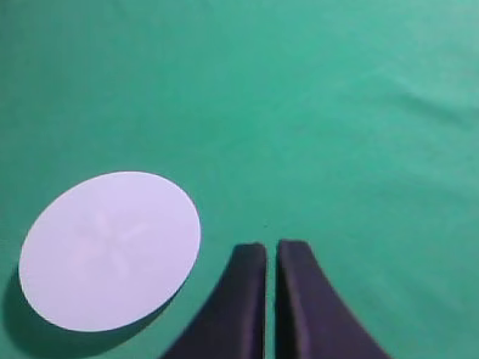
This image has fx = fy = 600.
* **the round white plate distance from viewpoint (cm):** 39.0
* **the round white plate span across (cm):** 11.7
